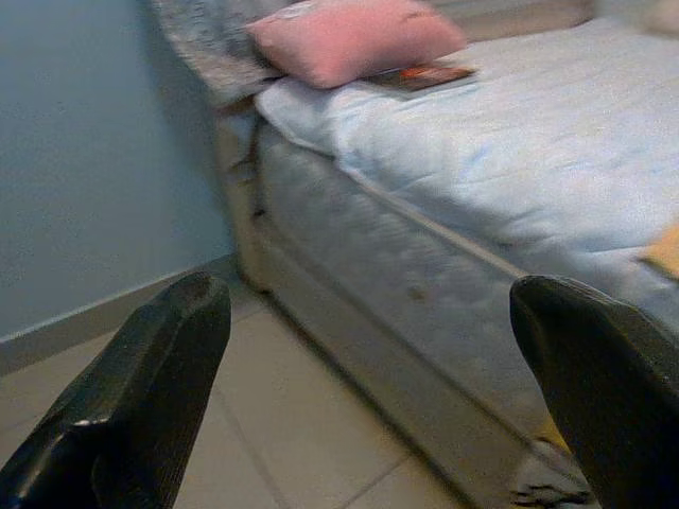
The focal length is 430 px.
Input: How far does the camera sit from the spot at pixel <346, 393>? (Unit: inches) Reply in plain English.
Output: Measured from the camera, the spot at pixel <346, 393> is 35.7 in away.
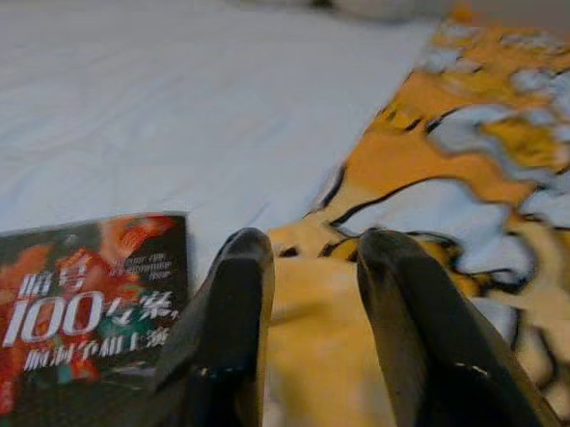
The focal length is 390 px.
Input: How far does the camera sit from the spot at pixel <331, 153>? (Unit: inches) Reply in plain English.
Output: Measured from the camera, the spot at pixel <331, 153> is 14.1 in away.
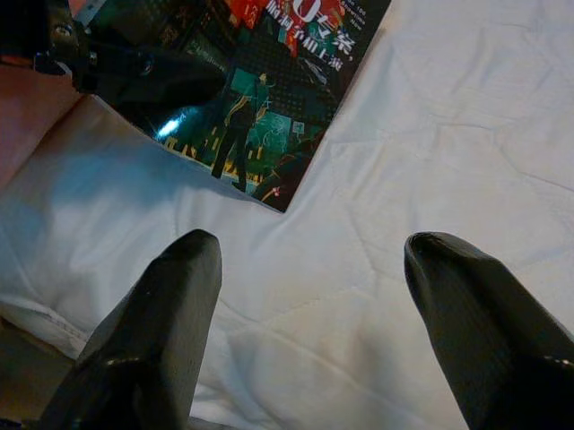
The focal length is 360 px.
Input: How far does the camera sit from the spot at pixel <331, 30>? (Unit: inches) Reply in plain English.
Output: Measured from the camera, the spot at pixel <331, 30> is 9.9 in away.
